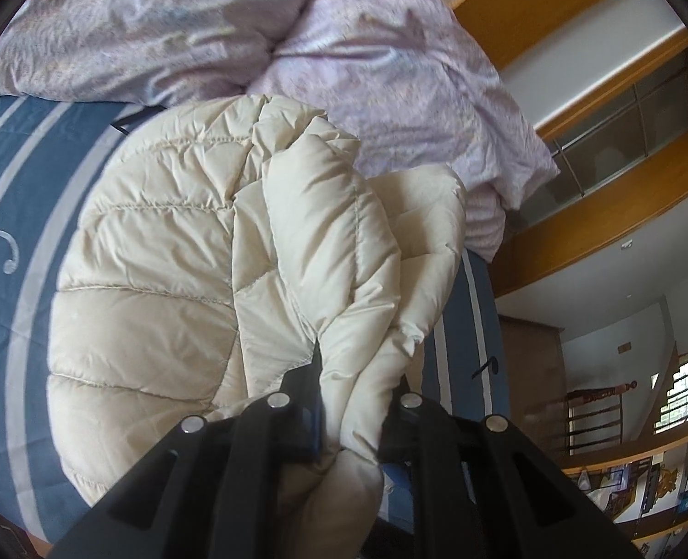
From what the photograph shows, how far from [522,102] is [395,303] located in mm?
650

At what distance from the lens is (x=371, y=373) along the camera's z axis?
8.5cm

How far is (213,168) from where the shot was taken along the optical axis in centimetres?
13.6

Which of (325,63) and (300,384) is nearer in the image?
(300,384)

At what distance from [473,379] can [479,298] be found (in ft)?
0.564

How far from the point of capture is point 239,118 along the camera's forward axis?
0.135 m

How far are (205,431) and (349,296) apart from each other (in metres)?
0.065

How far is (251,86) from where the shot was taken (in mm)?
314

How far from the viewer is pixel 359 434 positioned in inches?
2.86

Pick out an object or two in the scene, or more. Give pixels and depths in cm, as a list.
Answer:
- crumpled pale lilac duvet (392, 71): 28.7 cm

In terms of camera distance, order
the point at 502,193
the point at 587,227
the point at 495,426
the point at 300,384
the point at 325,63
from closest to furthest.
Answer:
the point at 495,426, the point at 300,384, the point at 325,63, the point at 502,193, the point at 587,227

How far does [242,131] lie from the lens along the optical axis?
0.446 feet

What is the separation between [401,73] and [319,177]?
0.992 ft

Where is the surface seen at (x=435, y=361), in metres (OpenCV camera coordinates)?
(0.139, 0.124, 0.401)

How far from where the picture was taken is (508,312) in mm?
1407

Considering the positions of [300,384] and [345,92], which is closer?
[300,384]

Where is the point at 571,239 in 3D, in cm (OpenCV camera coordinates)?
(103.1, -18.1, 96.6)

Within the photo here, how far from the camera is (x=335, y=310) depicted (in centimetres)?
9.9
